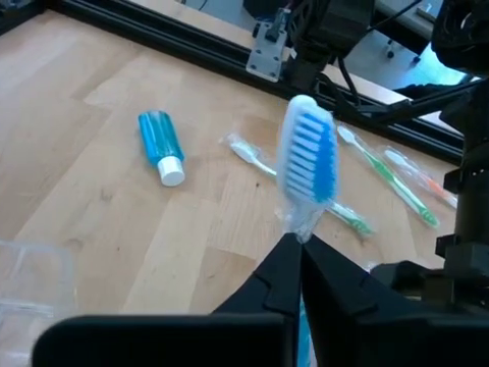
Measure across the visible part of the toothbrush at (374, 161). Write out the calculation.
True size ≈ 19.1 cm
Opposite edges: (339, 126), (437, 226)
Size in pixels = √((437 − 339)² + (226 − 126)²) = 140 px
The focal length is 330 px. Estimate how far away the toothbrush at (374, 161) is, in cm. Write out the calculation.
Distance = focal length × true size ÷ size in pixels = 330 × 19.1 ÷ 140 = 45.0 cm
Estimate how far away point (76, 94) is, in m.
0.362
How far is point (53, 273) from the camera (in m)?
0.238
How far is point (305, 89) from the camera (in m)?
0.500
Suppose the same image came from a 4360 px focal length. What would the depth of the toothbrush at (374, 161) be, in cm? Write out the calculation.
Distance = focal length × true size ÷ size in pixels = 4360 × 19.1 ÷ 140 = 594.8 cm
